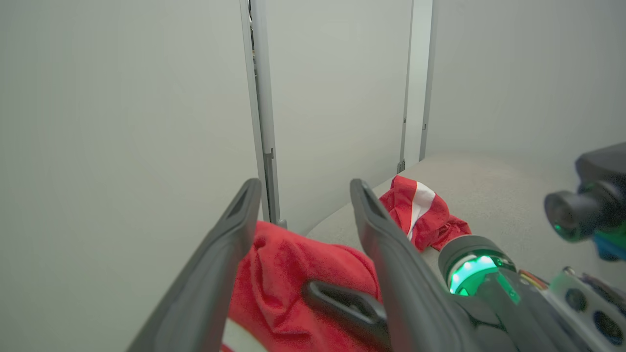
Pixel <246, 158> has a depth from the camera of 697 millimetres.
Pixel <482, 37> has a depth from the camera of 1036 millimetres.
Pixel <452, 95> has a depth from the camera of 1186 millimetres.
Pixel <230, 255> has a depth from the camera of 71 millimetres.
Pixel <380, 85> has a depth from the camera of 1168 millimetres.
